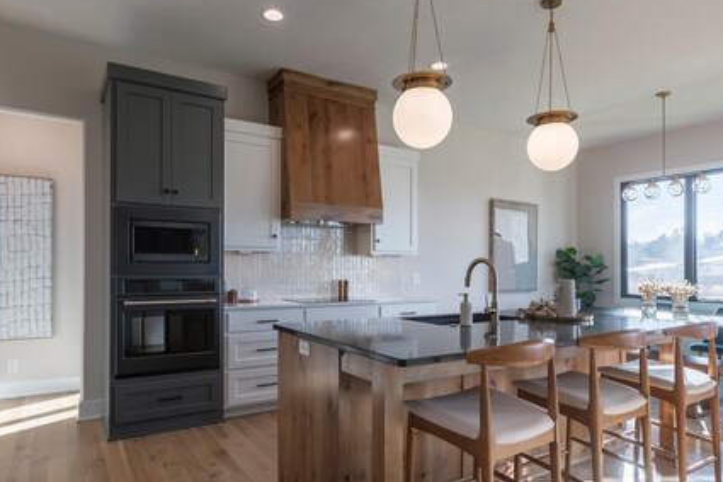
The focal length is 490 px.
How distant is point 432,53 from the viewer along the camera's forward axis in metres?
4.03

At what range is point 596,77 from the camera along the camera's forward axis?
14.6ft

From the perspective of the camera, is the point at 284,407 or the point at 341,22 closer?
the point at 284,407

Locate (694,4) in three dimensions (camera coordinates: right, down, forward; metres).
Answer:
(2.14, -1.50, 3.23)

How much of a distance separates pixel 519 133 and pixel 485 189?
2.97 feet

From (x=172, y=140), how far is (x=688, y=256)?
589cm

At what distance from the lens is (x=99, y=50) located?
12.9 ft

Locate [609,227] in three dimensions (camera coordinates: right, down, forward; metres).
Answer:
(3.39, -0.17, 6.68)

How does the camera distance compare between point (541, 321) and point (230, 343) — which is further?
point (230, 343)

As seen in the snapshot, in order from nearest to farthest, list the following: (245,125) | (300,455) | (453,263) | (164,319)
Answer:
(300,455), (164,319), (245,125), (453,263)

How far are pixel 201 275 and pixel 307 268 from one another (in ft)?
4.19

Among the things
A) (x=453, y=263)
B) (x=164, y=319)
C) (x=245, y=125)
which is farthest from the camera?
(x=453, y=263)

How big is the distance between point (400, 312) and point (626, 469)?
2.38 m

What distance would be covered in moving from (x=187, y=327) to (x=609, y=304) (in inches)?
224

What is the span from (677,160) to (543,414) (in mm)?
5427

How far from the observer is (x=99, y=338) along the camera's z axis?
382 cm

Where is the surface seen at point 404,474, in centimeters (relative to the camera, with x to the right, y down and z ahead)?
(18, 101, 205)

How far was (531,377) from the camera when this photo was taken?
2535mm

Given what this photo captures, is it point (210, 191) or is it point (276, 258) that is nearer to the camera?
point (210, 191)

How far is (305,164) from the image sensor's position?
4.32 meters

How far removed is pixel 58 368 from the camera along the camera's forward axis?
458cm

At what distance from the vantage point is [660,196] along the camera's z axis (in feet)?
20.4

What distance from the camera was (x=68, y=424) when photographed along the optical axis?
3.60m
